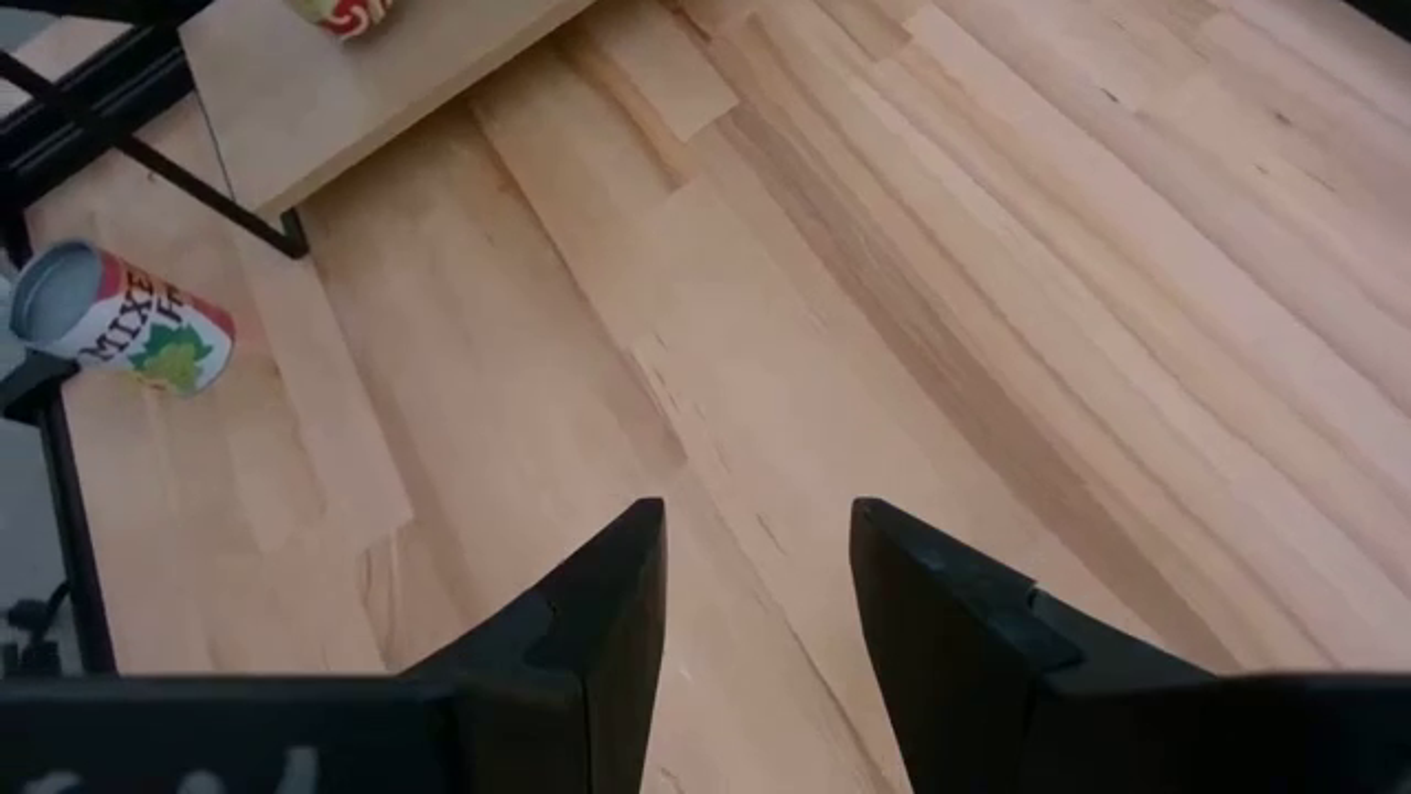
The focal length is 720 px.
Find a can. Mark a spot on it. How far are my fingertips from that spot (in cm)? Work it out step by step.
Where the fingertips would meet: pixel (768, 525), depth ≈ 10.9 cm
Can: pixel (100, 316), depth ≈ 37.9 cm
Ahead = object depth − fingertip depth = 37.9 − 10.9 = 27.0 cm
Right of the fingertips ≈ -33.1 cm
Down from the fingertips ≈ -6.5 cm
Distance = √(ahead² + right² + down²) = √(27.0² + (-33.1)² + (-6.5)²) = 43.2 cm
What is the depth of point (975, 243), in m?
0.353
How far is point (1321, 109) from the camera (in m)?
0.333
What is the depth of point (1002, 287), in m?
0.343
